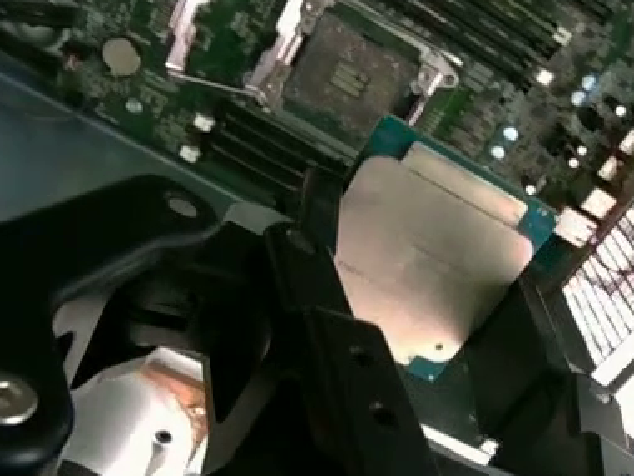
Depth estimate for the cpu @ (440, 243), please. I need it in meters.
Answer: Approximately 0.140m.
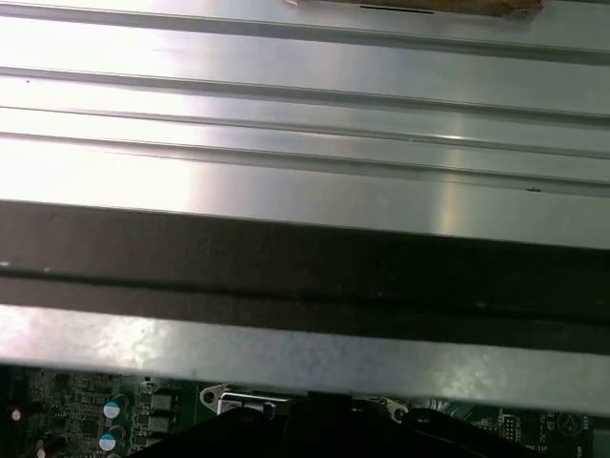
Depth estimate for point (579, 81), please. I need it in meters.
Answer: Approximately 0.222m.
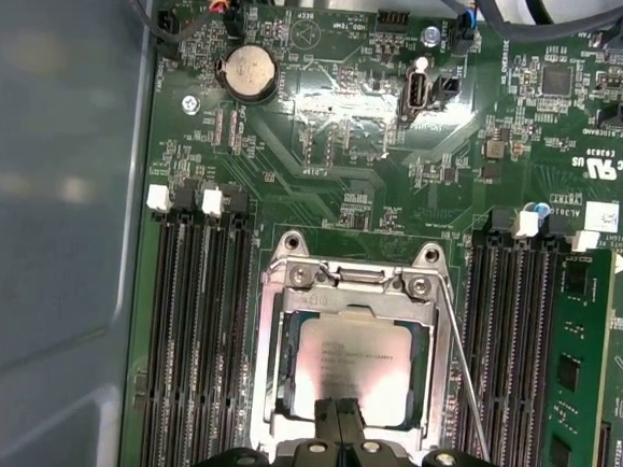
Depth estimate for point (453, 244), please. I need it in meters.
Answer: Approximately 0.170m.
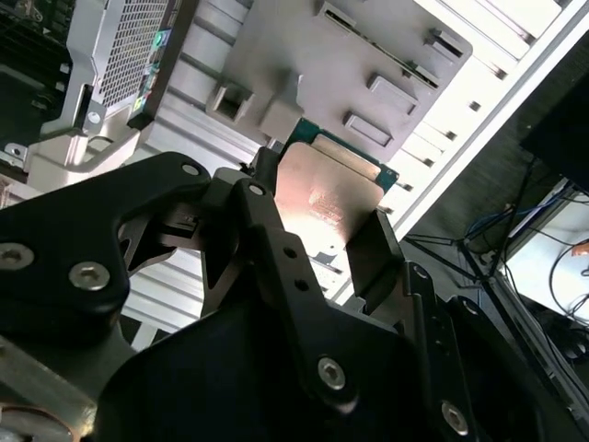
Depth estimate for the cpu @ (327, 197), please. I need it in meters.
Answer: Approximately 0.142m.
